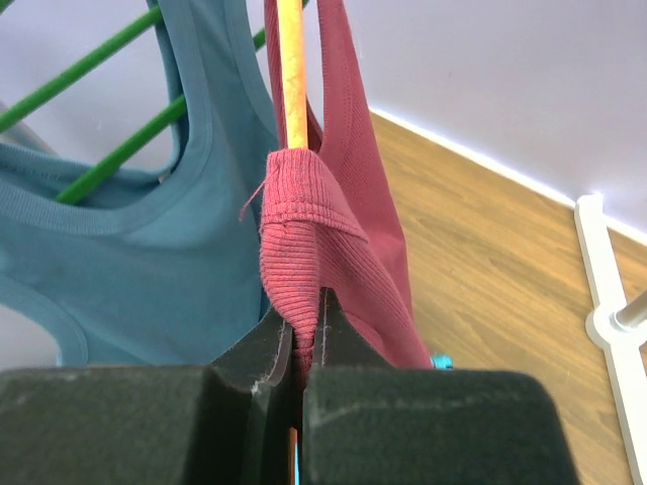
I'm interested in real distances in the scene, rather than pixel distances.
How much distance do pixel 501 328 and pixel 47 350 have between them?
648 millimetres

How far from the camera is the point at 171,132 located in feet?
1.04

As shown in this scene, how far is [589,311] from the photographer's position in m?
0.50

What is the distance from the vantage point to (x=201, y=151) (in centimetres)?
32.6

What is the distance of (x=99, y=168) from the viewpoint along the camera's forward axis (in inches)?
10.84

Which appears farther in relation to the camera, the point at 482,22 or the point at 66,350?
the point at 482,22

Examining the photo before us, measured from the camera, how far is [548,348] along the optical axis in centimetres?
49.1

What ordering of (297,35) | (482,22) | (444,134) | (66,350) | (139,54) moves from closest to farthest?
(297,35), (66,350), (139,54), (482,22), (444,134)

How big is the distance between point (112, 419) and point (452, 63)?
634 mm

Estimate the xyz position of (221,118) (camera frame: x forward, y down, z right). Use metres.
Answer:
(0.328, -0.104, -0.086)

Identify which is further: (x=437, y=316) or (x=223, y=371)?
(x=437, y=316)

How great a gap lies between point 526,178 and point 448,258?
0.19 meters

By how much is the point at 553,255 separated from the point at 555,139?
158 millimetres

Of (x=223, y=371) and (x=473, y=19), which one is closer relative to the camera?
(x=223, y=371)

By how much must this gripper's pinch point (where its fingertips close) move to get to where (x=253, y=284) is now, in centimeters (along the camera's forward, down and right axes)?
(32.1, 2.7, -8.0)

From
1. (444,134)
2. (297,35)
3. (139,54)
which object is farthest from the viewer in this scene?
(444,134)

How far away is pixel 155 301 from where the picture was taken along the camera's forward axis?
0.35m

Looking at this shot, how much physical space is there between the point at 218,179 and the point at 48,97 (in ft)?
0.47

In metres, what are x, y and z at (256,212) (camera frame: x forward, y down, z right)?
(0.423, -0.034, -0.074)

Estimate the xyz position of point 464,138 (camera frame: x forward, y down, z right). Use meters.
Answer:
(0.653, -0.175, 0.229)

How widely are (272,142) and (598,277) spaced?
17.39 inches

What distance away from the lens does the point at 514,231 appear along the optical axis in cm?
57.6

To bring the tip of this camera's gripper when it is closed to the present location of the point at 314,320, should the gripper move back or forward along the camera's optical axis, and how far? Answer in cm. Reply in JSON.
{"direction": "back", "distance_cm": 4.2}

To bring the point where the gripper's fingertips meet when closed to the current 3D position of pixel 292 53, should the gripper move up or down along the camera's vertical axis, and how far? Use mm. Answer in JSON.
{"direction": "up", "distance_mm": 69}

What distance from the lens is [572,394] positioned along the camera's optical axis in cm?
46.2

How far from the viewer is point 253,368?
76 millimetres

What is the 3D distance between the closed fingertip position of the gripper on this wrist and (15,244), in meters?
0.21
